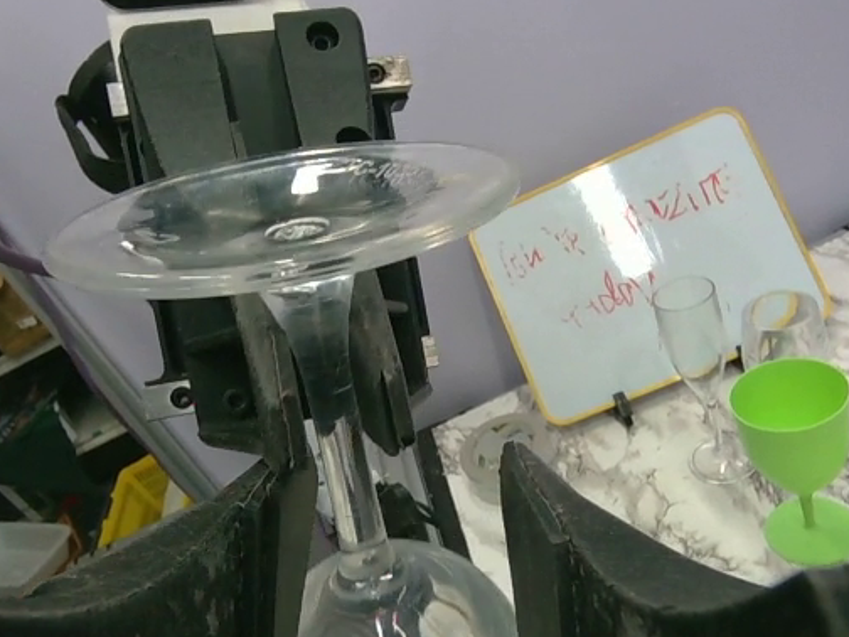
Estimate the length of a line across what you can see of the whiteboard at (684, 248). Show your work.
Actual span ≈ 34.8 cm
Edge pixels: (507, 329), (783, 204)
Span in pixels = √((783 - 507)² + (329 - 204)²) = 303 px
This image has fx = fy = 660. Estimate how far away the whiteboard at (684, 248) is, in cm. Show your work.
Distance from the camera = focal length × actual span / span in pixels = 660 × 34.8 / 303 = 75.8 cm
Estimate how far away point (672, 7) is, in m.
0.78
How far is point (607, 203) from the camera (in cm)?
79.4
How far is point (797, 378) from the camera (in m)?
0.53
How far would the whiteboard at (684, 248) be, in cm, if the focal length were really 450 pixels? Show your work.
Distance from the camera = focal length × actual span / span in pixels = 450 × 34.8 / 303 = 51.7 cm
